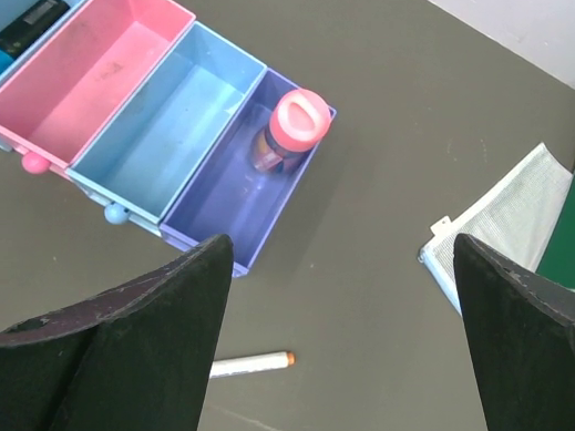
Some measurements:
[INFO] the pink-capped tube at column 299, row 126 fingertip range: 19.0 centimeters
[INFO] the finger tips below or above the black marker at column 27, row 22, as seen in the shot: below
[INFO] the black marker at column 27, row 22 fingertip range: 40.9 centimeters
